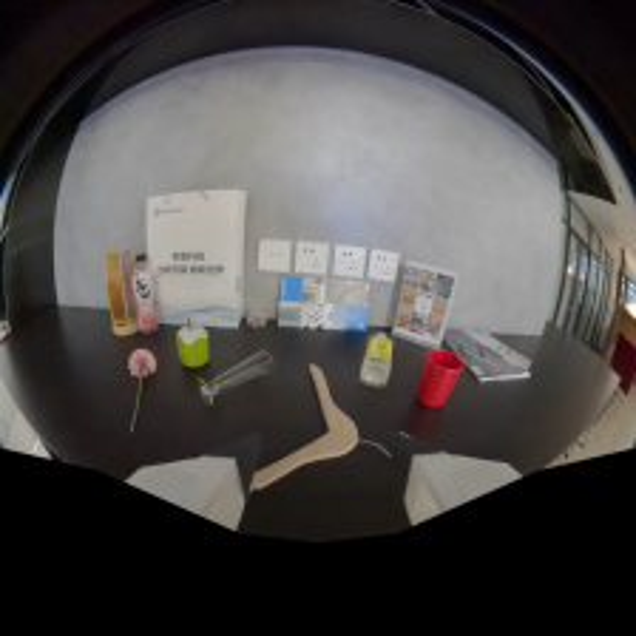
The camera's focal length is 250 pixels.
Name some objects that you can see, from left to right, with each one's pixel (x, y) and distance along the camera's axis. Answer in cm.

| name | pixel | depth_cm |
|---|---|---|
| clear pink bottle | [143, 285] | 49.1 |
| pink flower | [143, 362] | 38.6 |
| blue and white booklet | [194, 239] | 51.7 |
| clear glass | [259, 364] | 44.8 |
| blue and white booklet | [305, 302] | 67.1 |
| wooden clothes hanger | [342, 435] | 32.3 |
| yellow labeled bottle | [376, 367] | 43.4 |
| framed picture sign | [427, 293] | 62.3 |
| red plastic cup | [441, 370] | 36.8 |
| gray magazine | [489, 359] | 56.4 |

